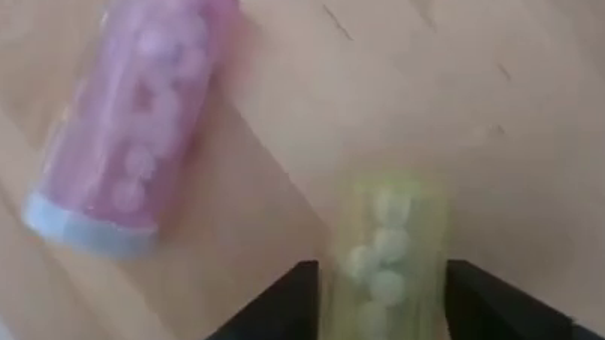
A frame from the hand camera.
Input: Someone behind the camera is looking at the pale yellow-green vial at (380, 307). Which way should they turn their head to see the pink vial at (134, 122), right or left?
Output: Left
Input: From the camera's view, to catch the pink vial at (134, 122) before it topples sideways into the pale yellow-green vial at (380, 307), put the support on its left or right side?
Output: Right
